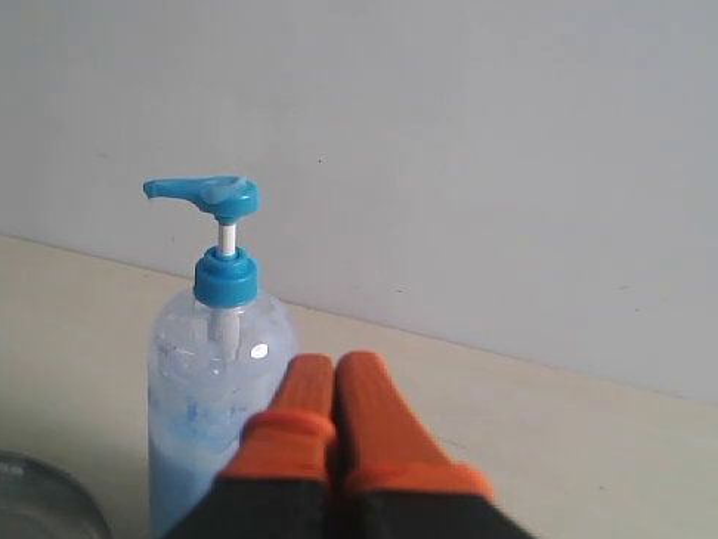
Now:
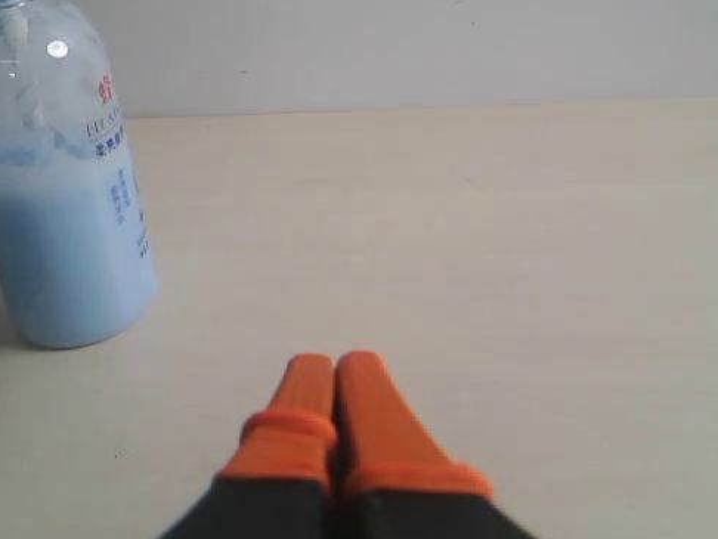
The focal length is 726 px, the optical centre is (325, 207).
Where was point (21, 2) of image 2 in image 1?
[241, 310]
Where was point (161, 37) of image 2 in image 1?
[333, 246]
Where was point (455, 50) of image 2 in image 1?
[610, 333]
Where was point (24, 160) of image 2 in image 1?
[205, 444]
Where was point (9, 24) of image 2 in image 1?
[227, 332]
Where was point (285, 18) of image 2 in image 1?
[450, 261]
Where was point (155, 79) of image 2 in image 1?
[317, 277]
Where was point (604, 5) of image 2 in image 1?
out of view
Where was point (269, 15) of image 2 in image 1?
[436, 255]
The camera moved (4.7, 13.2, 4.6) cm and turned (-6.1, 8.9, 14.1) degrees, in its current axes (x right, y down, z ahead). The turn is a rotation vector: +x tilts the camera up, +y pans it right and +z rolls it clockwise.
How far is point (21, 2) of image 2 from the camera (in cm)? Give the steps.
In image 1: (241, 310)
Lens distortion: small
Corrected for the turn = (241, 310) rotated by (6.1, -8.9, -14.1) degrees = (145, 266)
Disparity in y = 266 - 2 = 264 px
Pixels from centre = 266 - 207 = 59 px
Depth = (focal length * move down - pixels from centre * move ahead) / disparity = (726 * 13.2 - 59 * 4.6) / 264 = (9583.2 - 271.4) / 264 = 9311.8 / 264 = 35.3 cm
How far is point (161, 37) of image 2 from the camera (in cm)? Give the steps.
In image 1: (333, 246)
Lens distortion: small
Corrected for the turn = (333, 246) rotated by (6.1, -8.9, -14.1) degrees = (220, 180)
Disparity in y = 180 - 37 = 143 px
Pixels from centre = 180 - 207 = -27 px
Depth = (focal length * move down - pixels from centre * move ahead) / disparity = (726 * 13.2 - (-27) * 4.6) / 143 = (9583.2 - (-124.2)) / 143 = 9707.4 / 143 = 67.9 cm
